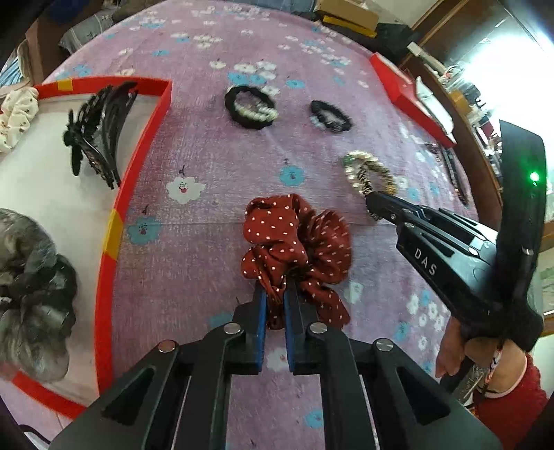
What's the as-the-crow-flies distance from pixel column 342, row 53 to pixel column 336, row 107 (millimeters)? Estimated: 277 millimeters.
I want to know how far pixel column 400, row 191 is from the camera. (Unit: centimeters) Somewhere near 23.5 centimeters.
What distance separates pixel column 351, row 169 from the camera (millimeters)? Roughly 211 millimeters.
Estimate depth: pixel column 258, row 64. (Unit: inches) Its depth is about 8.7 inches.
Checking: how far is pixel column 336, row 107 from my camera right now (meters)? The depth is 0.244 meters.
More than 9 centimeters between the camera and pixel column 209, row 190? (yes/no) yes
